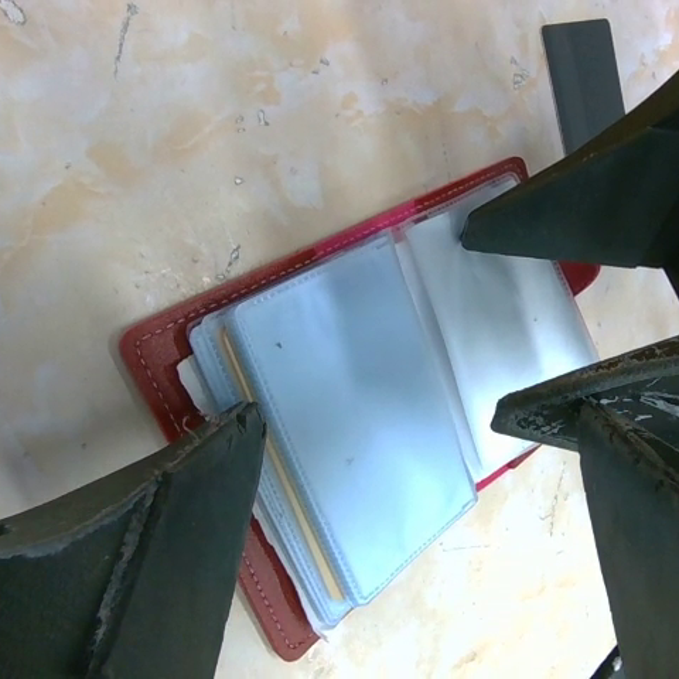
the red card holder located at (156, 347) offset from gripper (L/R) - 6.4 cm to the left.
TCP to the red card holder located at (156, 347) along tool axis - 1.2 cm.
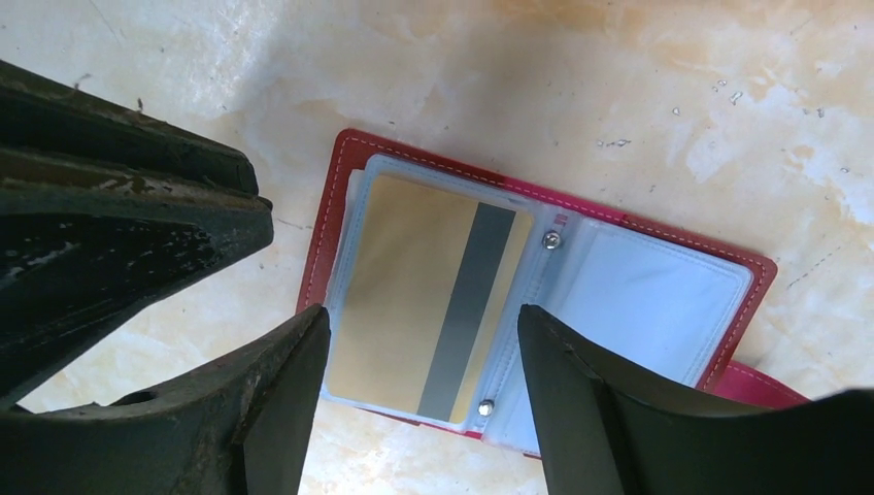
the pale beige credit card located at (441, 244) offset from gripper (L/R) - 0.6 cm to the right.
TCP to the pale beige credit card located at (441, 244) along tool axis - 2.2 cm.
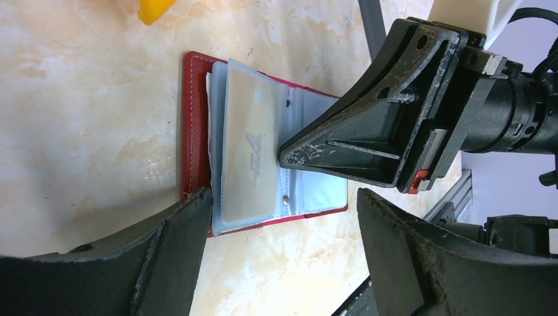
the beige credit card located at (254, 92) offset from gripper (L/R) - 1.8 cm to the left.
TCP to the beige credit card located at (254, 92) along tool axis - 6.2 cm.
